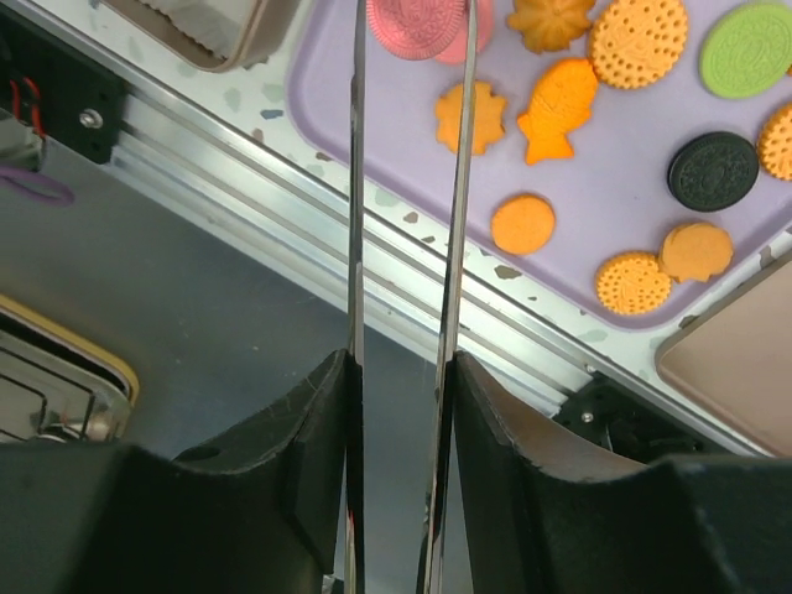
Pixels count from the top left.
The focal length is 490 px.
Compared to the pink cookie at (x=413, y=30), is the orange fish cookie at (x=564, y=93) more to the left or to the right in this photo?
right
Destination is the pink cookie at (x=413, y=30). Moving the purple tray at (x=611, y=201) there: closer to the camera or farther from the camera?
closer
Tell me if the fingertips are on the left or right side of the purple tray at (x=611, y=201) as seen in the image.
left
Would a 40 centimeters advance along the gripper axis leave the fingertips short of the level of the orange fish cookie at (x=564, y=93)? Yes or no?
no
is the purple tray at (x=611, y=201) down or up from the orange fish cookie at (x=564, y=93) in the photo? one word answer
down
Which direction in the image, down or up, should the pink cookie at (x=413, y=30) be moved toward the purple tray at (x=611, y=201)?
down
